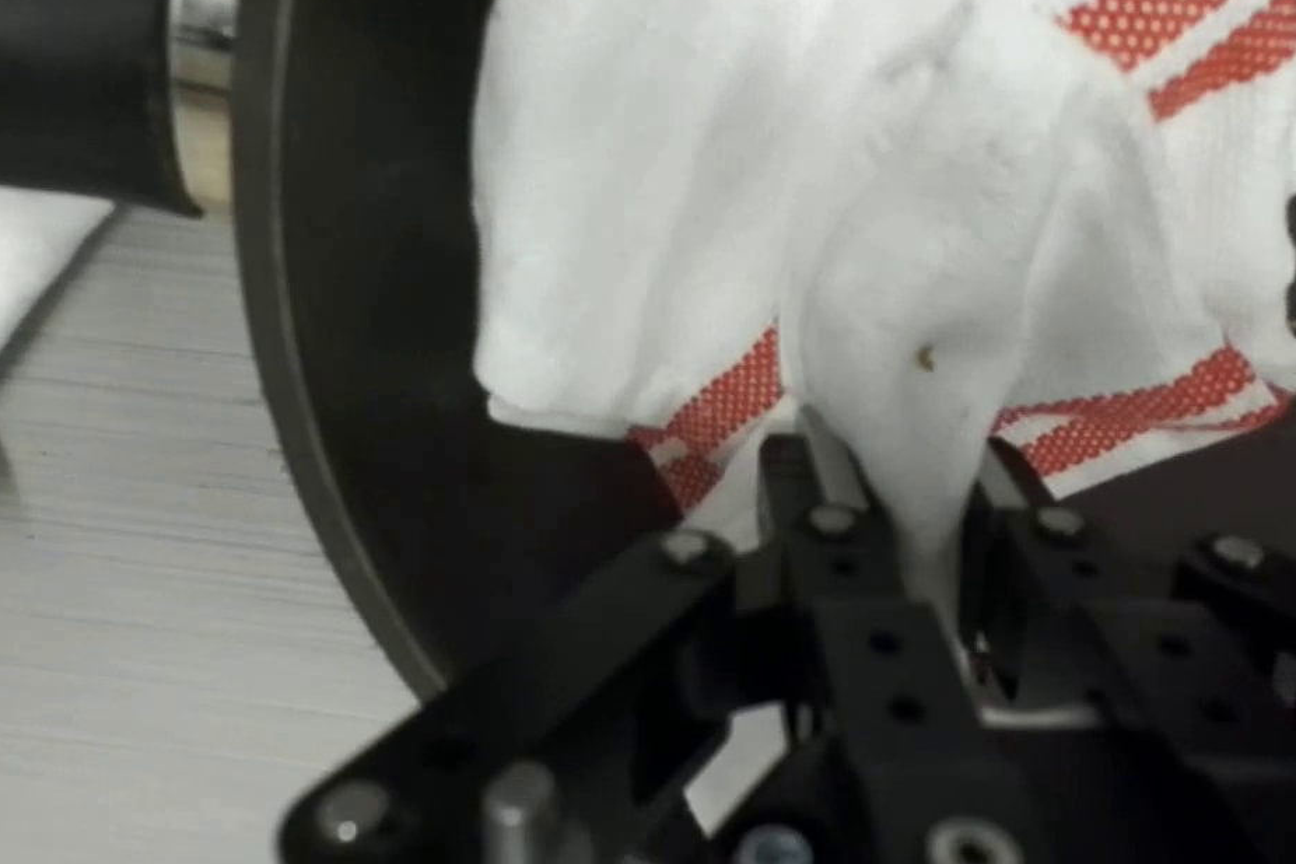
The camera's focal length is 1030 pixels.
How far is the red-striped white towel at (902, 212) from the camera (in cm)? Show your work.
Real span ≈ 11.8 cm
Opposite edges: (477, 212), (1285, 212)
Span in the image = 1285 - 477 = 808 px
Depth = focal length · real span / span in the image = 1030 · 11.8 / 808 = 15.0 cm
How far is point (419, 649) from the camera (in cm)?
17.3
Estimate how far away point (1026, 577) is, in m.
0.126
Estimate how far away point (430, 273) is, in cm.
17.3
